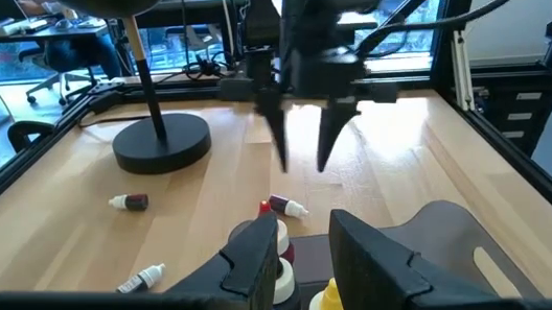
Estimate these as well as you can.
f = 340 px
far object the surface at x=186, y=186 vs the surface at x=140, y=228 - the surface at x=186, y=186
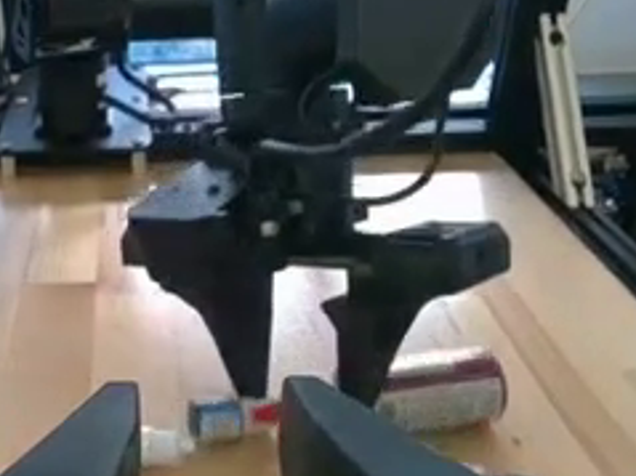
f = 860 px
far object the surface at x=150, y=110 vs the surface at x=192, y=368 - the surface at x=150, y=110
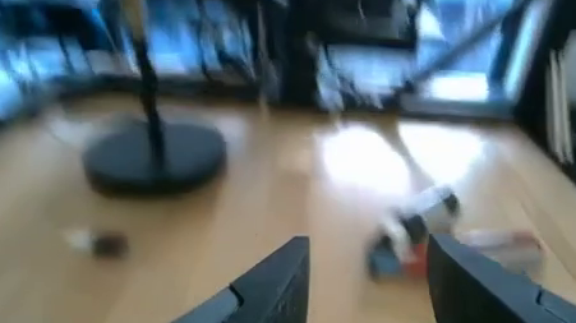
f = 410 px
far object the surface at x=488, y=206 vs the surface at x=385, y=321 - the surface at x=488, y=206
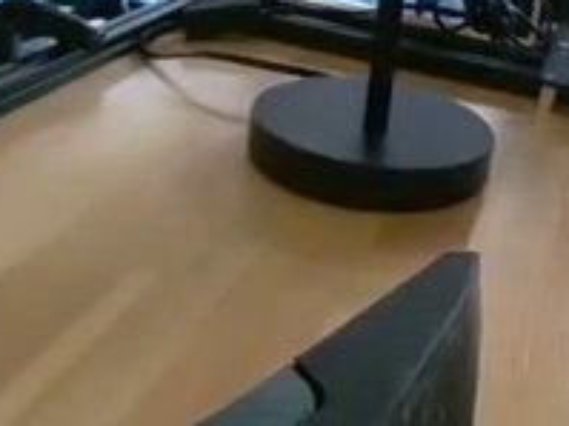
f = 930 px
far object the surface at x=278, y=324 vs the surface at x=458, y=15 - the surface at x=458, y=15
